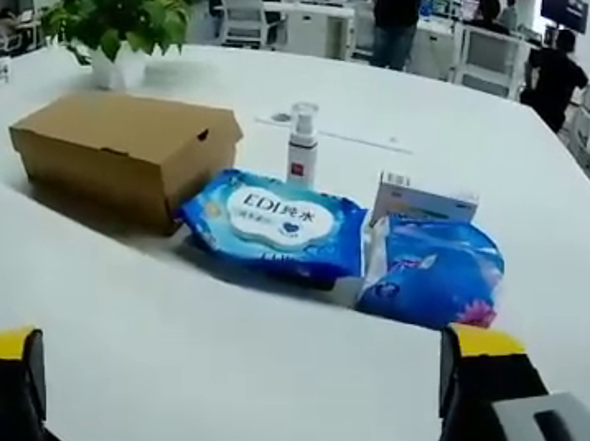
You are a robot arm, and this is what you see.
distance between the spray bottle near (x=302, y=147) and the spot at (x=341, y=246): 12cm
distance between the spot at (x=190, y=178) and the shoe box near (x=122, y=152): 8cm
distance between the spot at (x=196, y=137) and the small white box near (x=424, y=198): 26cm
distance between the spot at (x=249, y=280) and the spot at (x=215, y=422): 14cm
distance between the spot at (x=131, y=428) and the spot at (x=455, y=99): 98cm
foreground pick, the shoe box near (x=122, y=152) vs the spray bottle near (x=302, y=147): The shoe box
